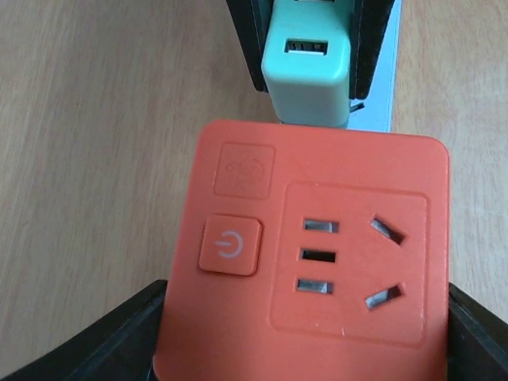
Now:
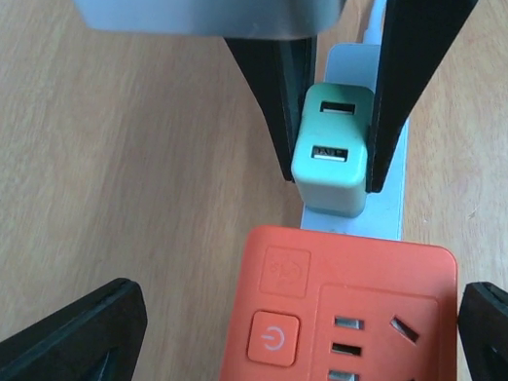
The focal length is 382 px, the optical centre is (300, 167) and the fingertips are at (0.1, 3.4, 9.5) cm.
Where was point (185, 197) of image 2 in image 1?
[125, 148]
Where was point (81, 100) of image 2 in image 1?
out of view
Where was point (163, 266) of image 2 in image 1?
[102, 226]
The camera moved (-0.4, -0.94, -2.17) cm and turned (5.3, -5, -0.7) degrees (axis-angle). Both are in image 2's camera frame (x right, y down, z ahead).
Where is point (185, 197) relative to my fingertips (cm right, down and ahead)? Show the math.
Same point in image 1: (125, 148)
Lens distortion: small
With the camera's turn undone = (125, 148) rotated by (-5.3, 5, 0.7) degrees = (164, 182)
Disparity in x = 164 - 185 = -21 px
Pixels from centre = 164 - 300 = -136 px
Depth = (focal length * move right - pixels from centre * move ahead) / disparity = (382 * (-0.4) - (-136) * (-2.17)) / (-21) = (-152.8 - 295.12) / (-21) = -447.92 / (-21) = 21.3 cm
Right of the camera = (x - centre x) * depth / focal length = (185 - 300) * 21.3 / 382 = -6.4 cm
Down from the camera = (y - centre y) * depth / focal length = (197 - 167) * 21.3 / 382 = 1.7 cm
From the fingertips = (right, down, depth) - fingertips = (-6.4, 1.7, 21.3) - (0.1, 3.4, 9.5) = (-6.5, -1.7, 11.8) cm
Between the fingers? no
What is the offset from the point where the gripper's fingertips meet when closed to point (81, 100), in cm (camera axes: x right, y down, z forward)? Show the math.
Same point in image 1: out of view, so can't triangulate
Estimated depth: about 24.8 cm
Right of the camera: about -14.4 cm
Down from the camera: about -4.4 cm
From the fingertips = (right, down, depth) - fingertips = (-14.4, -4.4, 24.8) - (0.1, 3.4, 9.5) = (-14.5, -7.8, 15.3) cm
Between the fingers? no
